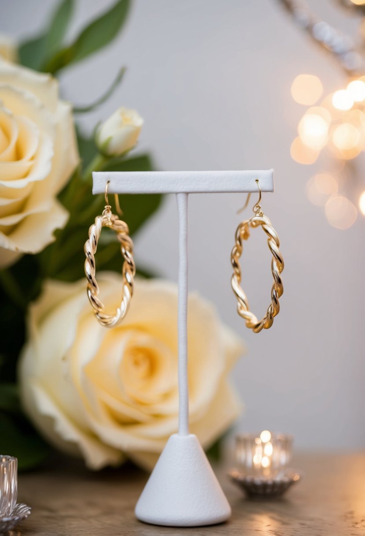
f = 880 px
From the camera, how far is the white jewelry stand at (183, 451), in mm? 340mm
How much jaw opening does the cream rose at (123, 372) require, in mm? 96mm
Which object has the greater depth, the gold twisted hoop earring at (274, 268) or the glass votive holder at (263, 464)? The glass votive holder
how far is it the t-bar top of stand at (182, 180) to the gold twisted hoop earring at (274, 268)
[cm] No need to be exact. 5cm
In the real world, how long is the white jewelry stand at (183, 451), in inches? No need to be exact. 5in
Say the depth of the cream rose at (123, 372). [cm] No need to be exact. 39cm
